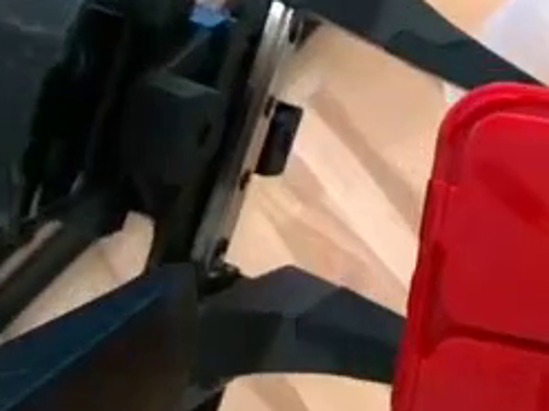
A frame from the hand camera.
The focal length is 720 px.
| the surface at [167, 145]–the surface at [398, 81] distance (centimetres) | 33.4 |
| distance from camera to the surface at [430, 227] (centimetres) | 11.0 |
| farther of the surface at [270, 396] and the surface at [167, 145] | surface at [270, 396] |
